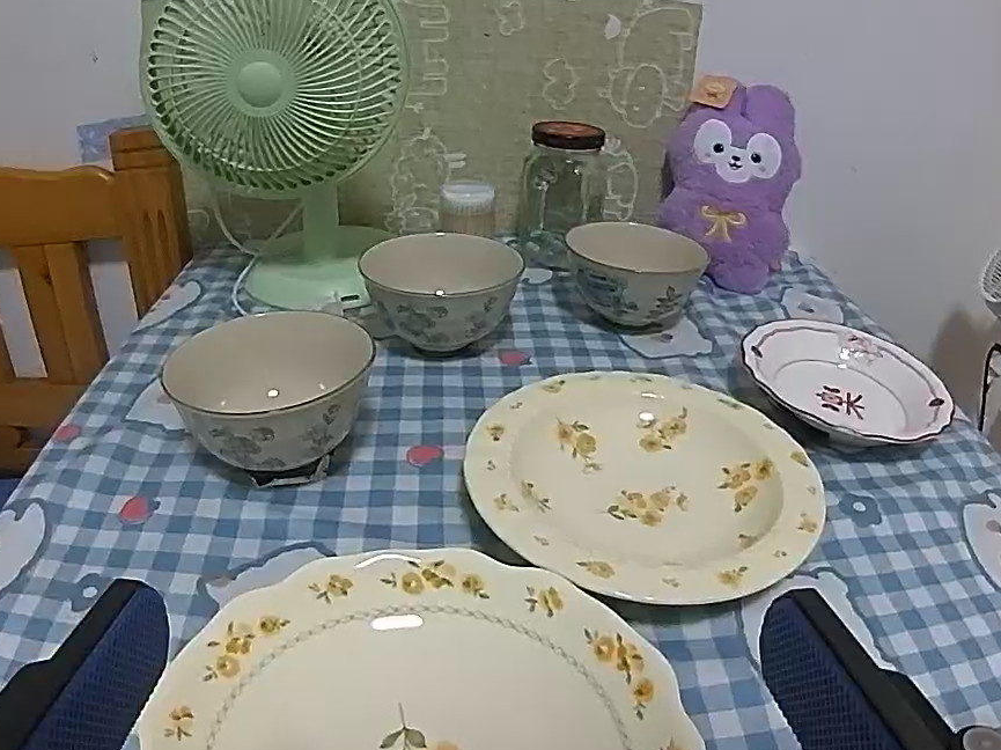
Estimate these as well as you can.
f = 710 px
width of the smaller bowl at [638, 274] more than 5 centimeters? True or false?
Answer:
True
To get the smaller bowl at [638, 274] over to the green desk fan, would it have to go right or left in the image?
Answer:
Left
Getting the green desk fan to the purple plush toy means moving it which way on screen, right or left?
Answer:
Right
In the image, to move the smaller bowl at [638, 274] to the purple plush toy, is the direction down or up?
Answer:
Up
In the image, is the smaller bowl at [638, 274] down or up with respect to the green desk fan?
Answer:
Down
